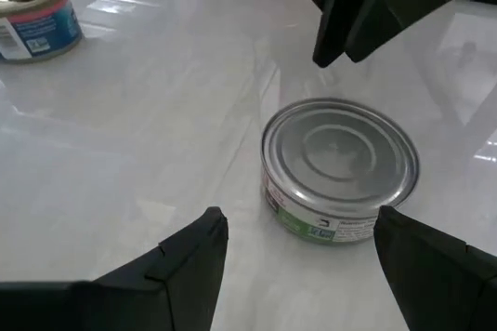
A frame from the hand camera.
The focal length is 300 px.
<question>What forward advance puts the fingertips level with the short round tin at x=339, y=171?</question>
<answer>4.8 cm.</answer>
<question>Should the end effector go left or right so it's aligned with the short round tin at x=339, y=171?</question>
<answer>Right.</answer>
